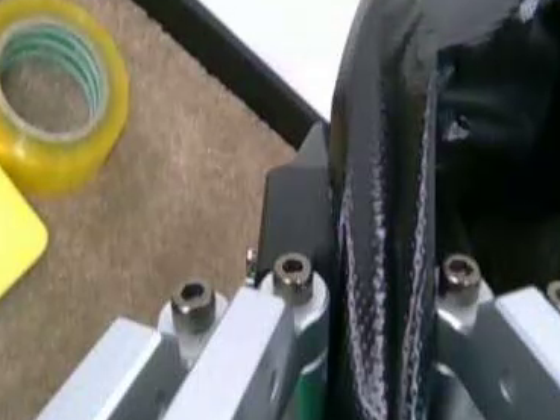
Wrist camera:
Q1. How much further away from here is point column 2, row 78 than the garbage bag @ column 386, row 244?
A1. 12.4 inches

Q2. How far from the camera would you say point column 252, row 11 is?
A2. 18.5 inches

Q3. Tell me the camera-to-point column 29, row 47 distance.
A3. 16.3 inches

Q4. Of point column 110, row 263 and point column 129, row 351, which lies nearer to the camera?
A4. point column 129, row 351

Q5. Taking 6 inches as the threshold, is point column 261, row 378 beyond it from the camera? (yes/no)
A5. no

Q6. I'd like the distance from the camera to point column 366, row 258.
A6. 3.6 inches

